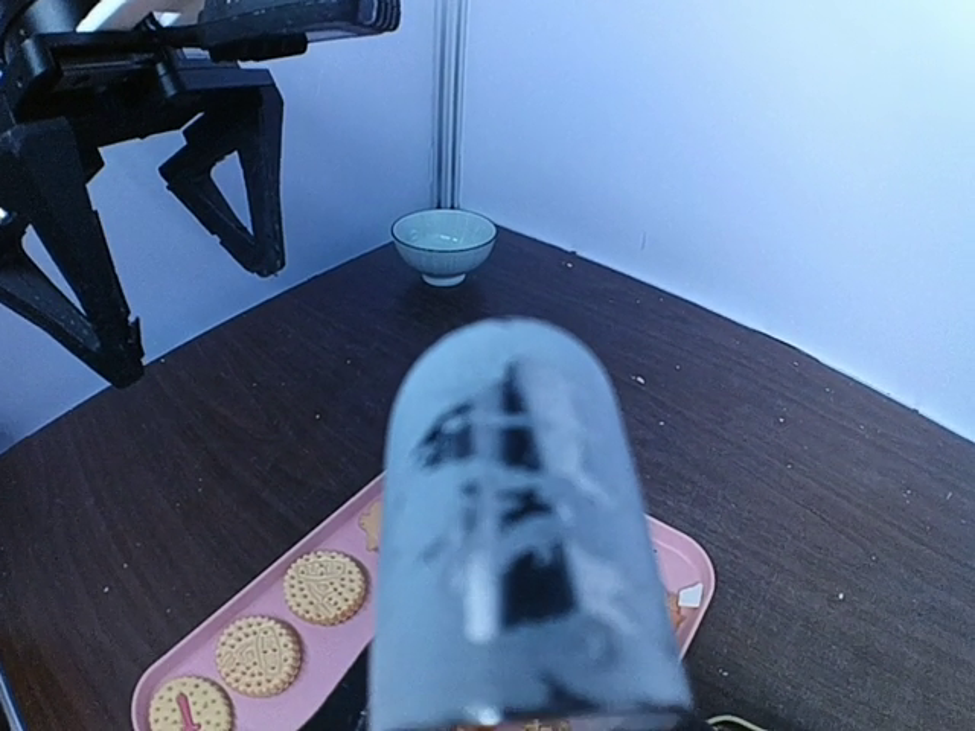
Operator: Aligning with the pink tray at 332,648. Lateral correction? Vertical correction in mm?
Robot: 91 mm left, 154 mm down
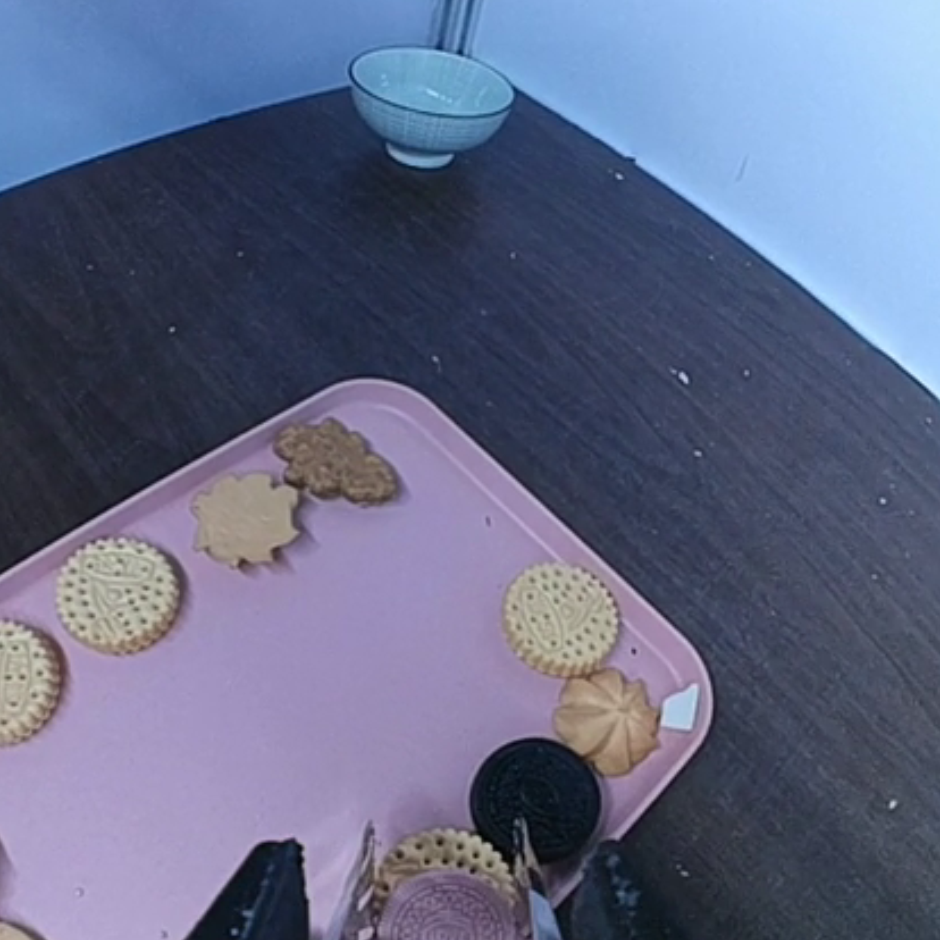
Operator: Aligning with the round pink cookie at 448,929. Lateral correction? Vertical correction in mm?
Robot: 5 mm right, 136 mm down
